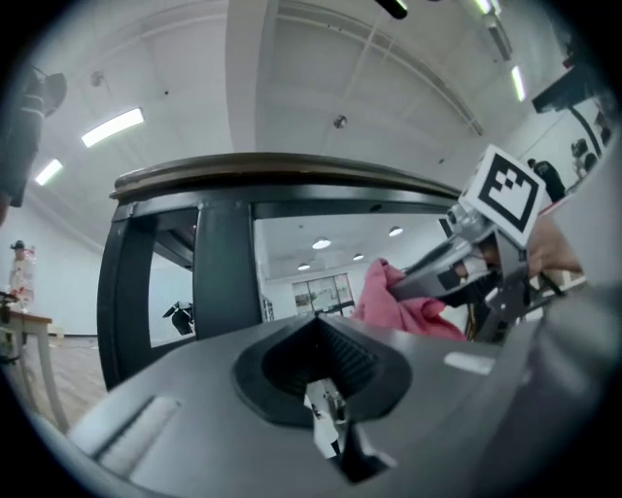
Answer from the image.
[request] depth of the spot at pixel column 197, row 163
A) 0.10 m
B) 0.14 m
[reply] B
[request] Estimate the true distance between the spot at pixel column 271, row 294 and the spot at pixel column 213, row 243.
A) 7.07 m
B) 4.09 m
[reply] A
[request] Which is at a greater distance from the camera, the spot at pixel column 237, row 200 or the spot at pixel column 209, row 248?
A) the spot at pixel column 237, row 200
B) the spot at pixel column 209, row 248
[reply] A
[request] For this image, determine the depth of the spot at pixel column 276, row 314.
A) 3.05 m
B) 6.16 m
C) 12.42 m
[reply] B
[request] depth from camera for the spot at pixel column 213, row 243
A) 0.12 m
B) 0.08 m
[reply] A
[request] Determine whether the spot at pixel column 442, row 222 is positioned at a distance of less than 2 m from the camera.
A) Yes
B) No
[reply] B
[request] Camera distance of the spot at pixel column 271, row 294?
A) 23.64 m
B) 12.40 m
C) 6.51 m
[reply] C
